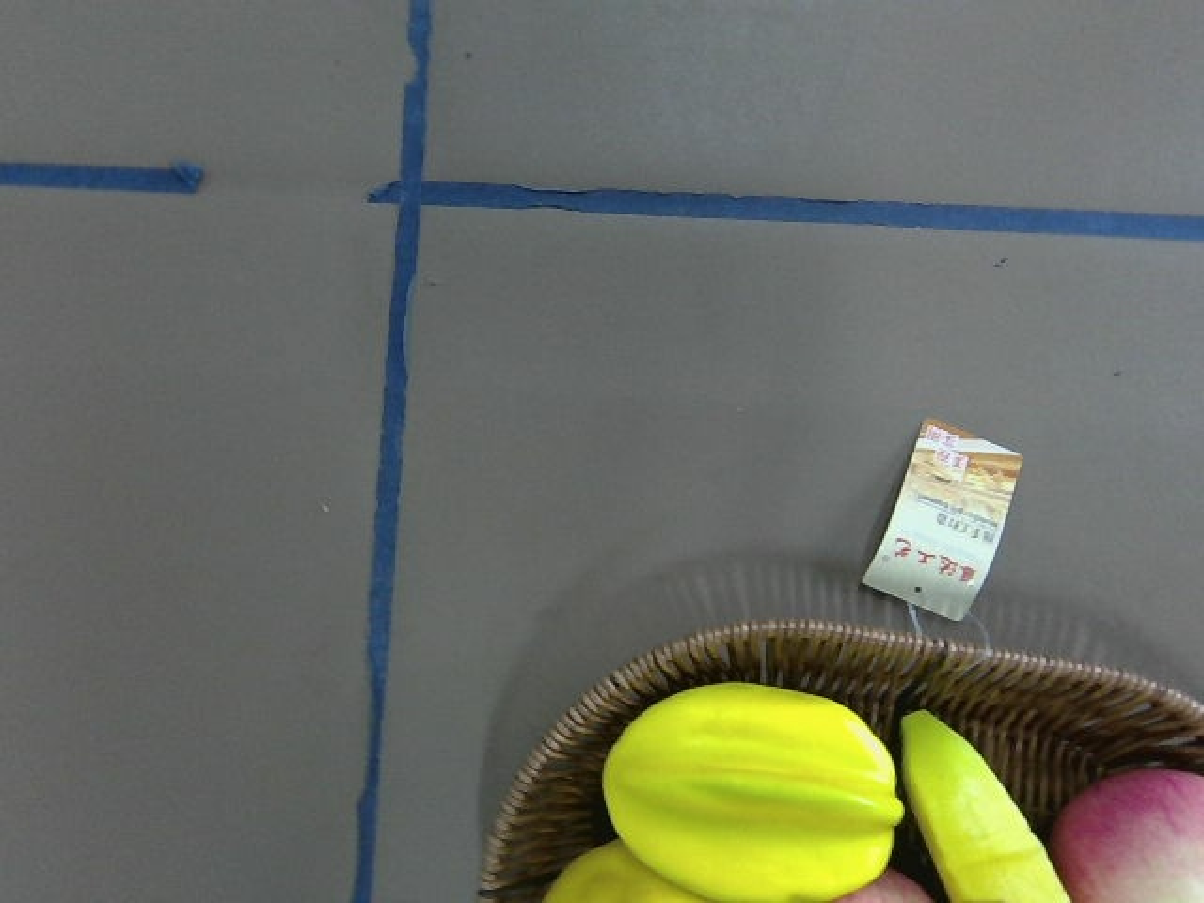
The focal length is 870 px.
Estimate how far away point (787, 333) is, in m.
0.36
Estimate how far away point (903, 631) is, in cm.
35.2
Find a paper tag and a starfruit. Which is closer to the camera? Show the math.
Paper tag: at (937, 546), depth ≈ 34.3 cm
Starfruit: at (749, 791), depth ≈ 28.2 cm
Depths: 28.2 < 34.3
Closer: starfruit
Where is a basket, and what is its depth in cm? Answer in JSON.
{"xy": [1056, 725], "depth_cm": 33.4}
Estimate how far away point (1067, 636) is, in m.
0.35
